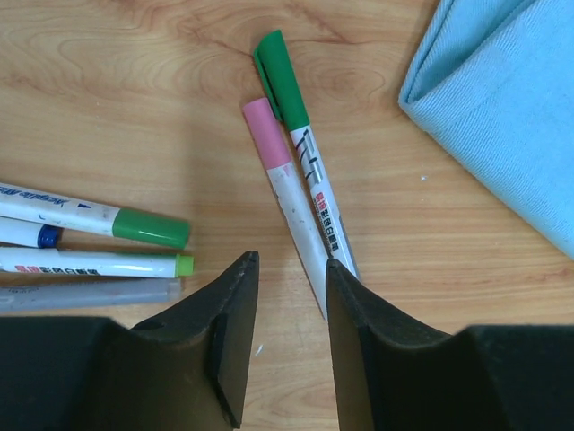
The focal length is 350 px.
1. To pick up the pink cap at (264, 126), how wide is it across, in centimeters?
Approximately 1.2 cm.
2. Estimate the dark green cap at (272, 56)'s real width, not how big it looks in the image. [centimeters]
Approximately 1.5 cm.
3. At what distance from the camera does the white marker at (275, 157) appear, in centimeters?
Approximately 15.9 cm.
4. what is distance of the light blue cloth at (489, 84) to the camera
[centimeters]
Approximately 15.7 cm.
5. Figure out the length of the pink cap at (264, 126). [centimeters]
Approximately 3.0 cm.
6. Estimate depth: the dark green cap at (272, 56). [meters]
Approximately 0.149 m.
